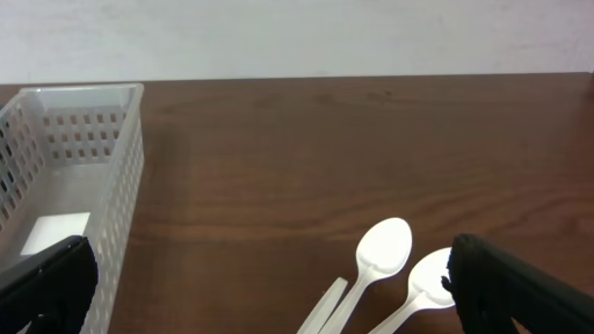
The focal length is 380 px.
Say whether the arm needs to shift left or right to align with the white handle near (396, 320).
right
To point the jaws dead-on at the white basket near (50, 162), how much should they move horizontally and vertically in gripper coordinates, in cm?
left 24 centimetres; down 13 centimetres
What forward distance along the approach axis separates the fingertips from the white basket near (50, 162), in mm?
283 millimetres
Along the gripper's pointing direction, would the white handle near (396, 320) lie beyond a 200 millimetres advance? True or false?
false
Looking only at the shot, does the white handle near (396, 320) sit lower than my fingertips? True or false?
true
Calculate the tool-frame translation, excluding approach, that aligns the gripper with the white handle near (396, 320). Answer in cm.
right 9 centimetres; down 16 centimetres
